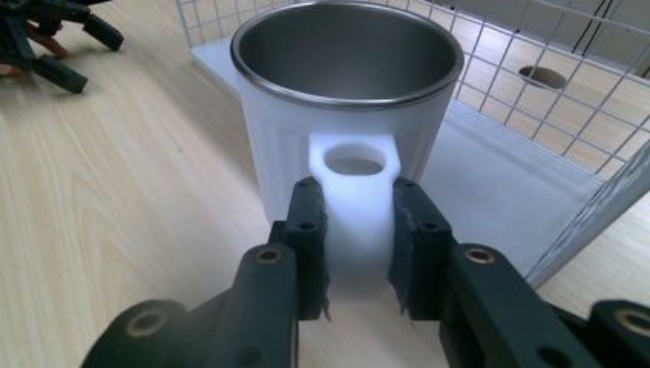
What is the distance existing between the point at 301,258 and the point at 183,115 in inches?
11.62

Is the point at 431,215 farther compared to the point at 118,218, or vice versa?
the point at 118,218

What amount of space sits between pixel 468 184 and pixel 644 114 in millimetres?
232

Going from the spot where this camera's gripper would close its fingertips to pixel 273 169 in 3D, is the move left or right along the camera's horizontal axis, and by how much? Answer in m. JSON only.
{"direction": "left", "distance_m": 0.029}

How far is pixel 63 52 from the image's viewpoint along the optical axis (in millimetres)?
399

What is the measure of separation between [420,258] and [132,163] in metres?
0.28

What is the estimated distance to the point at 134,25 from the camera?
18.52 inches

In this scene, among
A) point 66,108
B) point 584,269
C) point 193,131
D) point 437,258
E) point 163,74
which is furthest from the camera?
point 163,74

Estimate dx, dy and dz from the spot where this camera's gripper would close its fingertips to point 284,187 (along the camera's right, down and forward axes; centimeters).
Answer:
(-2.6, -0.5, 3.0)

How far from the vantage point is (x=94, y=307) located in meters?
0.20

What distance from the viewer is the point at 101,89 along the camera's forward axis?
357 mm

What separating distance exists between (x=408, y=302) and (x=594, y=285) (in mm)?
196

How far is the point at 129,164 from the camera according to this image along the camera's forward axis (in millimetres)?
278

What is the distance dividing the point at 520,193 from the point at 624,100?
21.7 centimetres

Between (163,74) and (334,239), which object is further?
(163,74)

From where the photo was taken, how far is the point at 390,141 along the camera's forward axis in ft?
0.32

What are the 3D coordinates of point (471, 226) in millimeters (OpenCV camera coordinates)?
(96, 28, 218)

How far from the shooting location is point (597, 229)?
112 mm

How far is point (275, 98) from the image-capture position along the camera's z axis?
0.10 metres

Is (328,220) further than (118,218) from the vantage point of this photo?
No

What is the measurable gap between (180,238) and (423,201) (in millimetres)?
194

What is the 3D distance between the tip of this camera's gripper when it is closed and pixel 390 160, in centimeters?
2.4

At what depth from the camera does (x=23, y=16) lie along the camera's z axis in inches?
13.43

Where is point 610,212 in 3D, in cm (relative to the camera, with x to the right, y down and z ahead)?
(9.3, 0.9, 10.7)

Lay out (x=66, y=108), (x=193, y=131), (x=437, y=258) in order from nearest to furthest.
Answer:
(x=437, y=258) < (x=193, y=131) < (x=66, y=108)

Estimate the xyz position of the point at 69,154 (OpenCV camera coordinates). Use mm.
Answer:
(-221, -26, 287)

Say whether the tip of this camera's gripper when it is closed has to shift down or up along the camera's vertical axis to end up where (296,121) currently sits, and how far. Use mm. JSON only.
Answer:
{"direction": "up", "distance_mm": 25}
